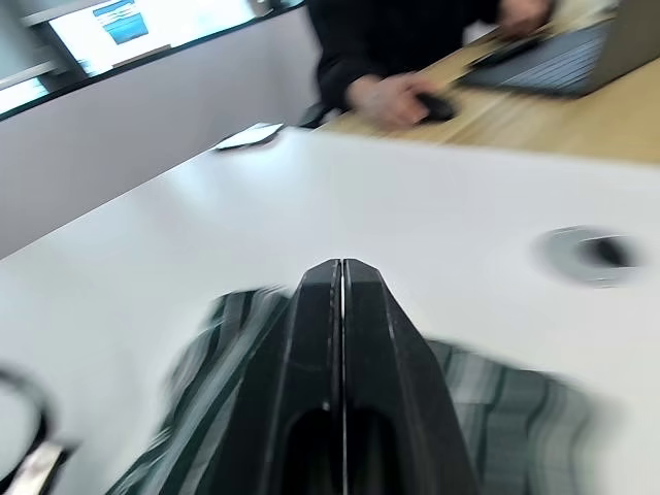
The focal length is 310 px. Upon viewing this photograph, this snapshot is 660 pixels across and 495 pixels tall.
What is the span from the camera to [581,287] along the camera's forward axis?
0.628ft

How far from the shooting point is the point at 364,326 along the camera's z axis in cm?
6.4

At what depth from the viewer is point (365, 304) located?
0.07 m

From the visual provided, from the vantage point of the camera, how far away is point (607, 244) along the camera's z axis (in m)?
0.21

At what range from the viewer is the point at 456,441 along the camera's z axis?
52mm
